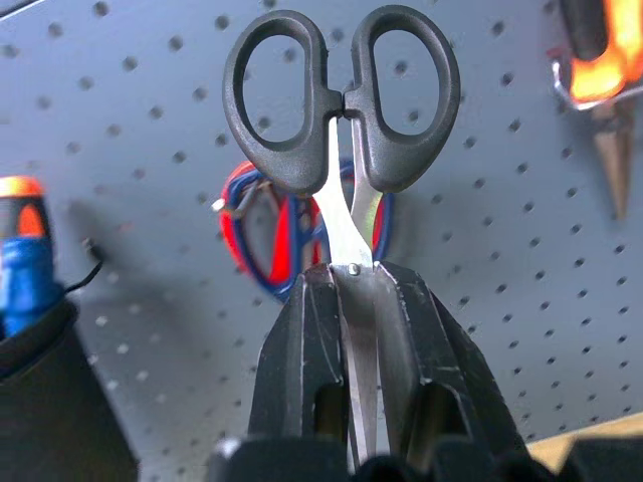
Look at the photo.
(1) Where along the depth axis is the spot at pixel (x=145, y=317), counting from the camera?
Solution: 0.251 metres
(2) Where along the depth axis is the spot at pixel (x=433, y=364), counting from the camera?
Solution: 0.067 metres
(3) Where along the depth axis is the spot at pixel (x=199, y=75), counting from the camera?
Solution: 0.194 metres
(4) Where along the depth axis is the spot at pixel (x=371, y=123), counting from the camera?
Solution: 0.100 metres
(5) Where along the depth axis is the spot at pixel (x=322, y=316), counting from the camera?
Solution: 0.075 metres
